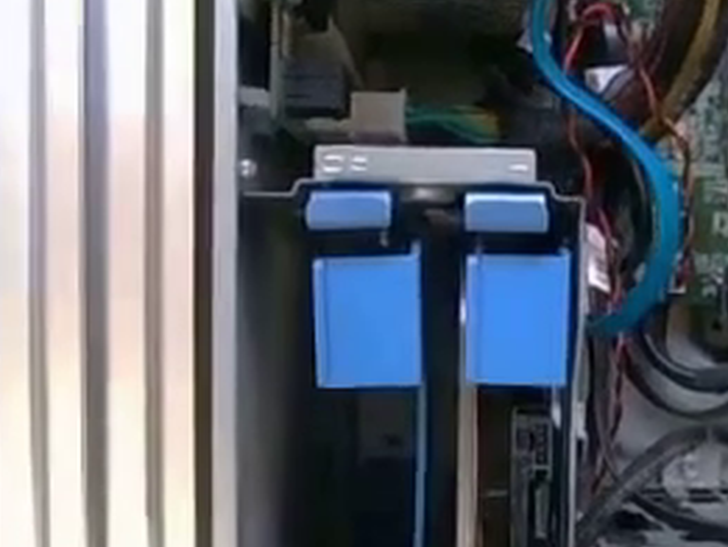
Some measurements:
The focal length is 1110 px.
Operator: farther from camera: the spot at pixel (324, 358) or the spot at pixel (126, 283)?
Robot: spot at pixel (126, 283)
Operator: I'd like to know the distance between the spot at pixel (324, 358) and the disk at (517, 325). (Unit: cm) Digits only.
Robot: 3.9
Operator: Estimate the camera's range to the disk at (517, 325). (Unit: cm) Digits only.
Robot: 22.0
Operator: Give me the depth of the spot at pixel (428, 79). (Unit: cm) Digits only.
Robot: 35.2
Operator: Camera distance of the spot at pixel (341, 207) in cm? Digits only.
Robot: 21.9
